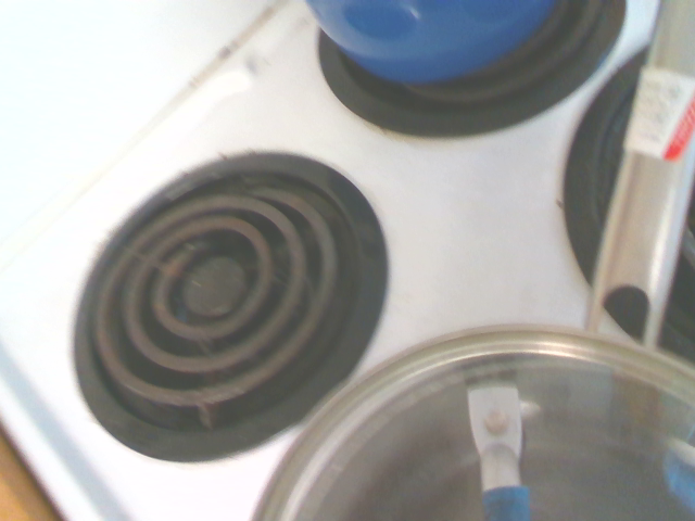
Is the spot at pixel (x=34, y=79) in front of the spot at pixel (x=420, y=167), as seen from the camera? Answer yes or no.
Answer:
No
If I drew a straight line from the pot handle at (x=641, y=217) to the spot at pixel (x=355, y=217), how long would it be? Measure in inches. Round it.
Answer:
6
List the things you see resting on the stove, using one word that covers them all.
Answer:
Cookware
Between the spot at pixel (x=463, y=233) and the pot handle at (x=641, y=217), which is further from where the shot was taken?
Answer:
spot at pixel (x=463, y=233)
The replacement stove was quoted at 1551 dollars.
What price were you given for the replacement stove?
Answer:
1551 dollars
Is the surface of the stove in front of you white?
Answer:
Yes, the stove's surface is white.
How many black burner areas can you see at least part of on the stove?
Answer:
I can see three black burner areas.
